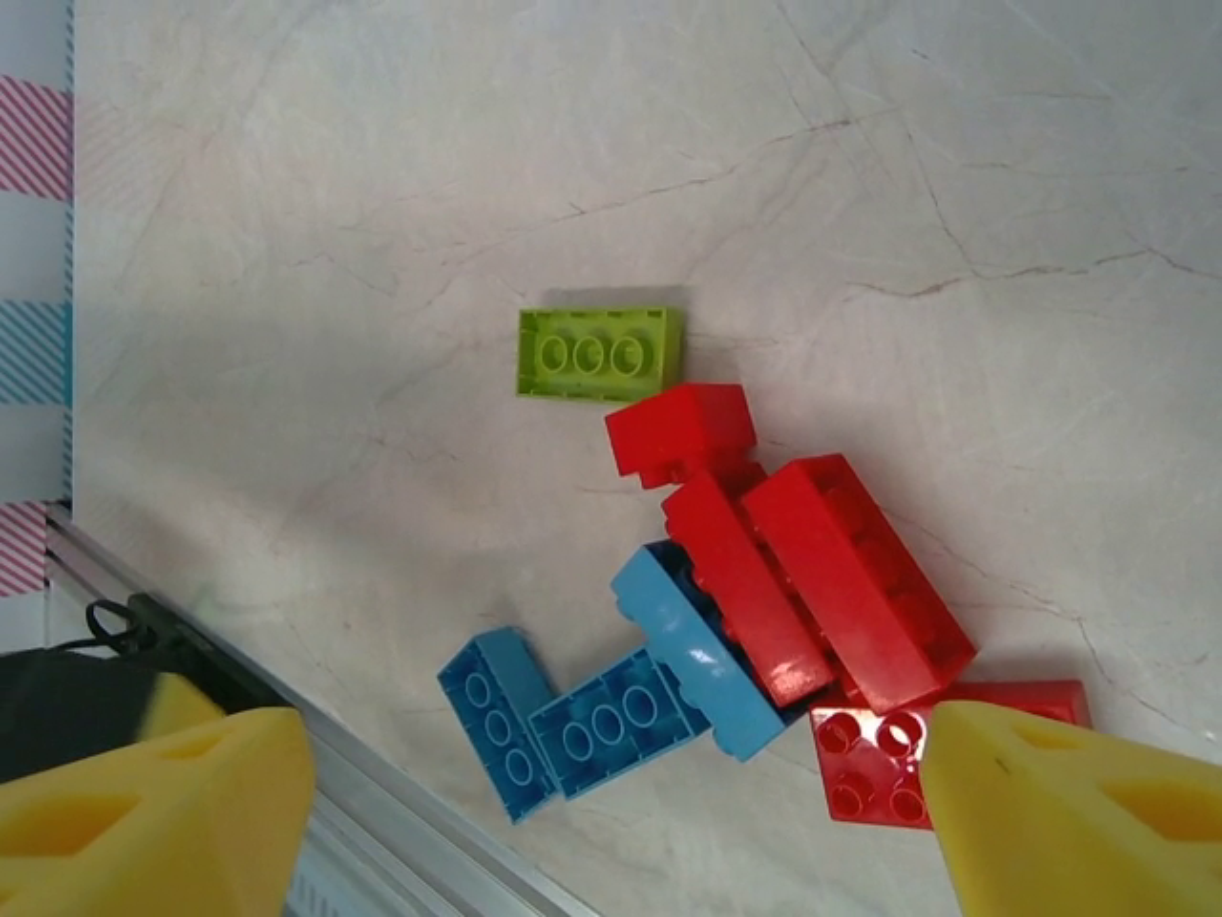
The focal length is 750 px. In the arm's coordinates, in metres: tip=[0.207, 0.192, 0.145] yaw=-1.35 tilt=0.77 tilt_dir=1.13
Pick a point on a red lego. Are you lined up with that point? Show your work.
Red lego: at (888, 629)
Where the gripper would land, going straight down: (884, 599)
Offset right in the image ≈ 0.002 m
Offset up in the image ≈ -0.007 m
Image right, in the arm's axes = (cos(yaw), sin(yaw)) = (cos(-1.35), sin(-1.35)) = (0.219, -0.976)
Image up, in the arm's axes = (-sin(yaw), cos(yaw)) = (0.976, 0.219)
Move = offset right × image right + offset up × image up = 0.002 × (0.219, -0.976) + (-0.007) × (0.976, 0.219) = (-0.006, -0.003) m
Target = tip + move = (0.207, 0.192) + (-0.006, -0.003) = (0.201, 0.189) m
Length of the move = √((-0.006)² + (-0.003)²) = 0.007 m
Lined up (within 0.02 m)? 0.007 < 0.02, so yes
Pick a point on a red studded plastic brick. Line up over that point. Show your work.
Red studded plastic brick: at (694, 428)
Where the gripper would land, going straight down: (884, 599)
Offset right in the image ≈ -0.051 m
Offset up in the image ≈ 0.042 m
Image right, in the arm's axes = (cos(yaw), sin(yaw)) = (cos(-1.35), sin(-1.35)) = (0.219, -0.976)
Image up, in the arm's axes = (-sin(yaw), cos(yaw)) = (0.976, 0.219)
Move = offset right × image right + offset up × image up = -0.051 × (0.219, -0.976) + 0.042 × (0.976, 0.219) = (0.030, 0.059) m
Target = tip + move = (0.207, 0.192) + (0.030, 0.059) = (0.237, 0.251) m
Length of the move = √(0.030² + 0.059²) = 0.066 m
Lined up already (within 0.02 m)? 0.066 ≥ 0.02, so no
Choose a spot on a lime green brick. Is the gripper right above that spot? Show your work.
Lime green brick: at (592, 354)
Where the gripper would land, going straight down: (884, 599)
Offset right in the image ≈ -0.103 m
Offset up in the image ≈ 0.069 m
Image right, in the arm's axes = (cos(yaw), sin(yaw)) = (cos(-1.35), sin(-1.35)) = (0.219, -0.976)
Image up, in the arm's axes = (-sin(yaw), cos(yaw)) = (0.976, 0.219)
Move = offset right × image right + offset up × image up = -0.103 × (0.219, -0.976) + 0.069 × (0.976, 0.219) = (0.045, 0.116) m
Target = tip + move = (0.207, 0.192) + (0.045, 0.116) = (0.252, 0.308) m
Length of the move = √(0.045² + 0.116²) = 0.124 m
Lined up (within 0.02 m)? 0.124 ≥ 0.02, so no
